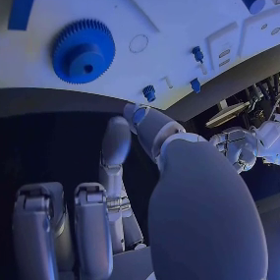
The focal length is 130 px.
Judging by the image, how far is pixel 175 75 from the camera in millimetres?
247

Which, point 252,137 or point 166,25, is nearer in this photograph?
point 166,25

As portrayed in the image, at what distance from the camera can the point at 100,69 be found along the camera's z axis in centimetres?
12.7

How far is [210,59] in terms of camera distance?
8.74 inches

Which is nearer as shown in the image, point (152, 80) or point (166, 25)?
point (166, 25)

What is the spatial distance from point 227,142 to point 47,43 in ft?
1.329

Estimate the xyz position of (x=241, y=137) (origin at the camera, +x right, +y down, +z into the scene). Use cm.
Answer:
(27.6, -1.6, 30.2)

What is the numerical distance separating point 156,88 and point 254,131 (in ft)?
0.919

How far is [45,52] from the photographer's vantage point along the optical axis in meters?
0.100

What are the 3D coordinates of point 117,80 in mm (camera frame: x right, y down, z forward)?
(-34, -73, 196)

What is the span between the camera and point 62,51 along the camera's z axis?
9.7 cm

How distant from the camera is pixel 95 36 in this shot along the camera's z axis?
103 millimetres

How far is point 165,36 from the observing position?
0.150 m

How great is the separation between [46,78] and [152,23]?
12.3 centimetres

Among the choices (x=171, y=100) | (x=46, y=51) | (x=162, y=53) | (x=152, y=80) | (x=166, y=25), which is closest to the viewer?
(x=46, y=51)

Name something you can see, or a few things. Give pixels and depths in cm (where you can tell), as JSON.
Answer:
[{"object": "block", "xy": [23, 0]}, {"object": "gear", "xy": [84, 49], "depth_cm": 10.2}]

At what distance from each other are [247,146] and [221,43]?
0.789ft

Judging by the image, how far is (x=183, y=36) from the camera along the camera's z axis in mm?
157
